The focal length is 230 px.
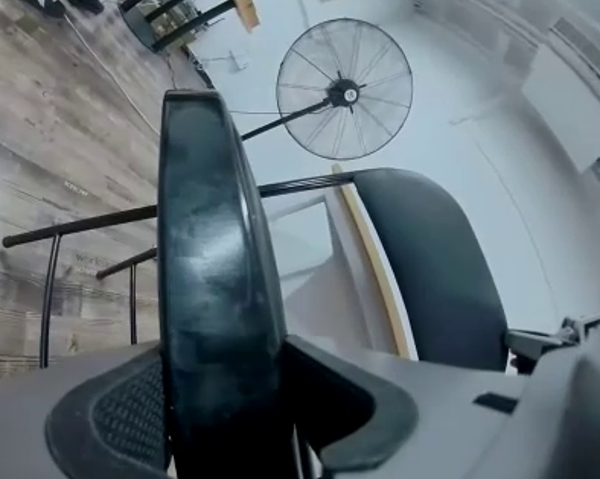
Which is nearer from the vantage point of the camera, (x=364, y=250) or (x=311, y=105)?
(x=364, y=250)

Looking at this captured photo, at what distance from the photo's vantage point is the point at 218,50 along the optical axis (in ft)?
7.167

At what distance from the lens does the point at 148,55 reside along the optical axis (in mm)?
1138

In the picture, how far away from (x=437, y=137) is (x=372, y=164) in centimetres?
66.1

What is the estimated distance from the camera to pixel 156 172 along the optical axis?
933 millimetres

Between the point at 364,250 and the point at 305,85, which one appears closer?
the point at 364,250

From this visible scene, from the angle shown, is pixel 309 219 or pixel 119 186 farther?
pixel 309 219

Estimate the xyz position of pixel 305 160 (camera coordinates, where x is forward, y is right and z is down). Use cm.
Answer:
(199.8, 6.3, -69.5)

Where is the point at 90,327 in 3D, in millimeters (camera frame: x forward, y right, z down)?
(424, -536, 248)

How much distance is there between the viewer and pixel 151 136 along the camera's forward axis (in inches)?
38.33

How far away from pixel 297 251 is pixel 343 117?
3.067 feet

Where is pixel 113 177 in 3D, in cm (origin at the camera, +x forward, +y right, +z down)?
(64.9, -67.7, -23.8)

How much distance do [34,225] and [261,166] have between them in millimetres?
1876

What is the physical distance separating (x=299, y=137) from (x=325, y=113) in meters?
0.210

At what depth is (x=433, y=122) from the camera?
191.1 cm

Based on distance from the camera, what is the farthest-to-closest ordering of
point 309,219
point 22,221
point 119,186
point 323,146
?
point 309,219, point 323,146, point 119,186, point 22,221

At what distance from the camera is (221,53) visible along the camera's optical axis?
2.236 meters

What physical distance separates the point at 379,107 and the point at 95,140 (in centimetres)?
146.4

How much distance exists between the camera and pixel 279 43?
7.699 feet

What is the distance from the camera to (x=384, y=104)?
1.264m

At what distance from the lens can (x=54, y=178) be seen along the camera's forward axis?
0.399 metres

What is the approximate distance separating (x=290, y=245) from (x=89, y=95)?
1491 millimetres

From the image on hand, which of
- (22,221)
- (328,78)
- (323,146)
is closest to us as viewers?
(22,221)
